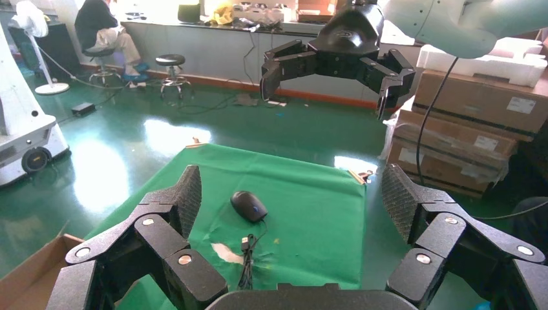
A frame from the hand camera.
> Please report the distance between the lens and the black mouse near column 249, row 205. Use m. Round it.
0.7m.
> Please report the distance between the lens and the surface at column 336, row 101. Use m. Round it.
2.9m.
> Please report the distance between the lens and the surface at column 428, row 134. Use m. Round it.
1.6m.
